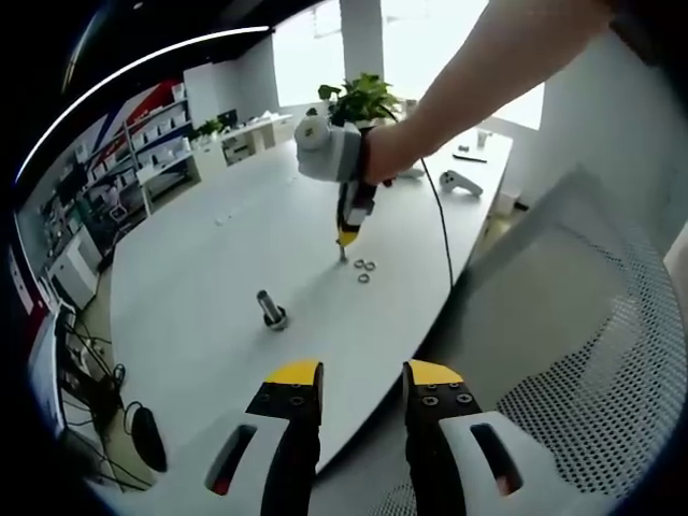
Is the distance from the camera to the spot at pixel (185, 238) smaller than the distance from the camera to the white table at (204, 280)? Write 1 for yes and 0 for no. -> 0
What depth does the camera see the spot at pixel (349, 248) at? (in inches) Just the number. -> 16.7
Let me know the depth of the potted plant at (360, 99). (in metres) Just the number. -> 0.777
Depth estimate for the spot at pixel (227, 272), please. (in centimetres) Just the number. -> 39.9
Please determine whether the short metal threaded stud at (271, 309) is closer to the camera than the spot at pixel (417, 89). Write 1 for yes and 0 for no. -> 1
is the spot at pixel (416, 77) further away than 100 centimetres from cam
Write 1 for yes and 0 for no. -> 1
